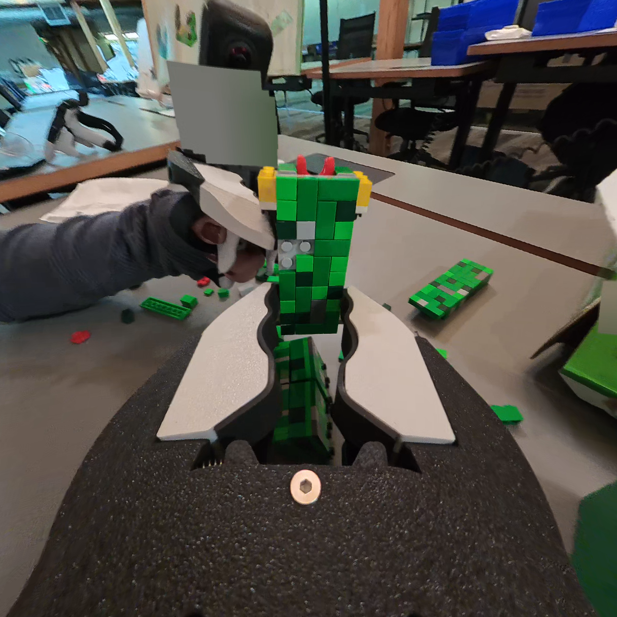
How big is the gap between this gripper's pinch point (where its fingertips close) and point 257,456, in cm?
12.2

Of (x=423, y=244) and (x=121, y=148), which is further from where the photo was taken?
(x=121, y=148)

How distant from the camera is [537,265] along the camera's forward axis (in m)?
0.290

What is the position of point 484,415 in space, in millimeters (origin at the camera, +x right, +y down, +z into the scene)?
(45, 28, 67)

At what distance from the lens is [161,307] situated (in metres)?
0.291

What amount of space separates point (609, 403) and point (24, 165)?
3.292 feet

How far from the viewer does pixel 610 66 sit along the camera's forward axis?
0.940m

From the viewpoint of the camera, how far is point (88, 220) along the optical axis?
10.35 inches

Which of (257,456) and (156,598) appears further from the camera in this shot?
(257,456)

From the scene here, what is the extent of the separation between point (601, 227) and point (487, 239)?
142 mm

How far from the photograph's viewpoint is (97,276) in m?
0.266

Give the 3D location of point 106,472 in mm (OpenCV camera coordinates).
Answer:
(-43, 35, 55)

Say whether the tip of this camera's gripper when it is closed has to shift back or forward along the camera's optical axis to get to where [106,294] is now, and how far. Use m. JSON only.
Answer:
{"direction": "forward", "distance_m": 0.145}

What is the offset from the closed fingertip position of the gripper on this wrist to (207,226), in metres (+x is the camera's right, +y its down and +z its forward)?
(-0.073, -0.049, 0.041)

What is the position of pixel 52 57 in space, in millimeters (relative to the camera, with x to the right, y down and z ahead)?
(-4375, -4282, 4419)

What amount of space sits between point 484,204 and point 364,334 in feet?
1.404

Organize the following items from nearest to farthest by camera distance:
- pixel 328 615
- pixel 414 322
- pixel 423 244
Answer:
1. pixel 328 615
2. pixel 414 322
3. pixel 423 244

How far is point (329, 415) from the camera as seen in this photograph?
0.615ft

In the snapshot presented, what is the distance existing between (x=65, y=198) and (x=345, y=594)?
0.846 metres

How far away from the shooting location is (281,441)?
14.0 cm

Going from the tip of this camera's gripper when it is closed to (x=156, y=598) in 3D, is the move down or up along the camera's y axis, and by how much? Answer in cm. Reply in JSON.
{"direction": "down", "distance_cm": 5.2}

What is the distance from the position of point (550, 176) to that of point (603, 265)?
2.220 meters

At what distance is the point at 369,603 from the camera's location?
0.037 metres

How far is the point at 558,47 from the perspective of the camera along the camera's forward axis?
3.245 ft

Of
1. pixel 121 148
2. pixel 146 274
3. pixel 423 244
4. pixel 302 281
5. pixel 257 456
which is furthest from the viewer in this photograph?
pixel 121 148

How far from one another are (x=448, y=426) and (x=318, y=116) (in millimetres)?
5498
